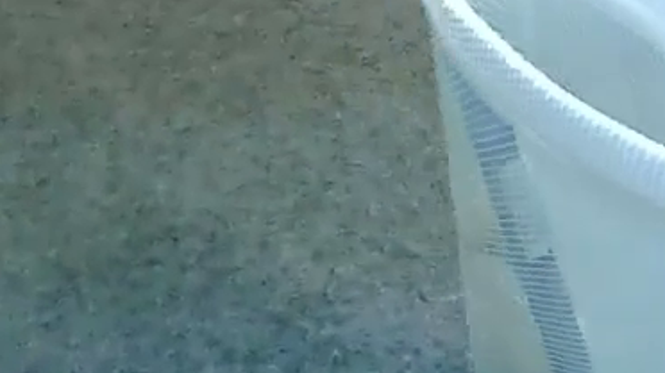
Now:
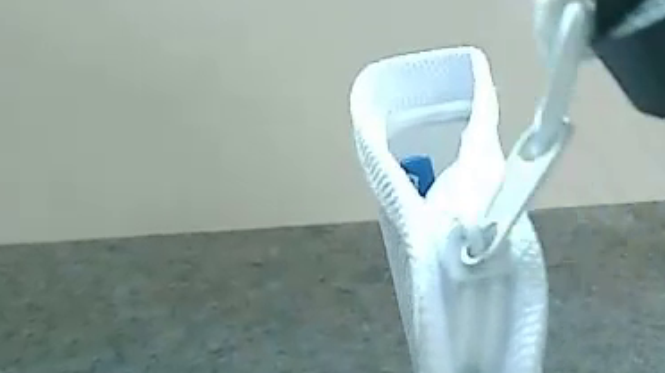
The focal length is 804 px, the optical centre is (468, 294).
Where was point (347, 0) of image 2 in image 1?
out of view
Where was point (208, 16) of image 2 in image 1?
out of view
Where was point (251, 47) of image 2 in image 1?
out of view
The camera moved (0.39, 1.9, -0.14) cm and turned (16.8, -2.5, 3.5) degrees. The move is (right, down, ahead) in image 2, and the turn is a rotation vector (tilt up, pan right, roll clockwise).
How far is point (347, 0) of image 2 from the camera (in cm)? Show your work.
Match in image 1: out of view, so can't triangulate
Depth by eye ~ 49.8 cm
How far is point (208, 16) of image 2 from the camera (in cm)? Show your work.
Match in image 1: out of view, so can't triangulate
Depth by eye ~ 49.5 cm
